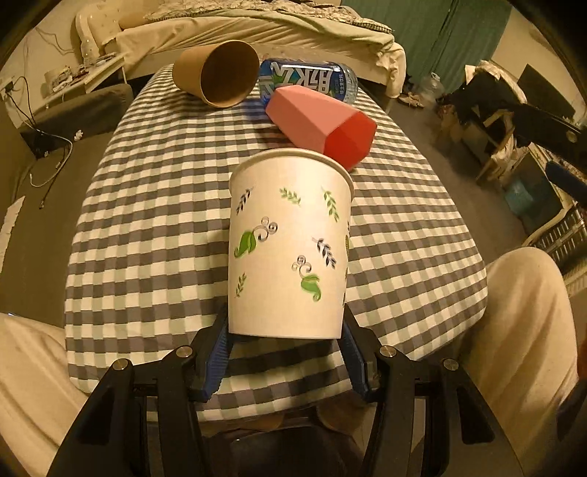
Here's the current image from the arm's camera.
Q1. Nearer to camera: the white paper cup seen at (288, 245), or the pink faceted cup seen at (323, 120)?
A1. From the camera's viewpoint, the closer of the white paper cup seen at (288, 245) and the pink faceted cup seen at (323, 120) is the white paper cup.

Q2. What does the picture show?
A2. A gripper is holding an upside-down cup over a table with a checked cloth, with a brown cup, a can and a red faceted object behind it.

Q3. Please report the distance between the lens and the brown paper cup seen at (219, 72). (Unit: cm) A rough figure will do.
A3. The depth of the brown paper cup seen at (219, 72) is 22 cm.

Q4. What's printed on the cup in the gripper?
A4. It has small leafy sprigs and curly plant motifs printed on it.

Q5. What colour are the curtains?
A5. The curtains are green.

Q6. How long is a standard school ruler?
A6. About 30 centimetres

